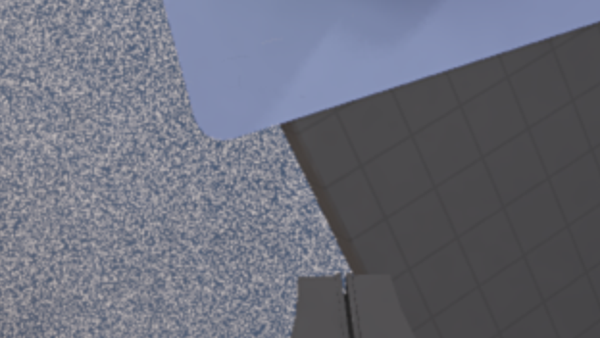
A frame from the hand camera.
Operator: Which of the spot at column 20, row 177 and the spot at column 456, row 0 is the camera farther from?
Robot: spot at column 20, row 177
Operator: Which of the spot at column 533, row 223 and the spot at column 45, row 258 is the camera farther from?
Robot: spot at column 45, row 258
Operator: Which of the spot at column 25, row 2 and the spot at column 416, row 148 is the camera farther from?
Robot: spot at column 25, row 2
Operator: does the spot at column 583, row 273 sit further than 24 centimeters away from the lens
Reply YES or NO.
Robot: YES
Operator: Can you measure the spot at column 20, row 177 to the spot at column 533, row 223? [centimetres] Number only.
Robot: 88.1
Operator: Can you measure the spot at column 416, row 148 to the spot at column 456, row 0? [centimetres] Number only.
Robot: 9.0
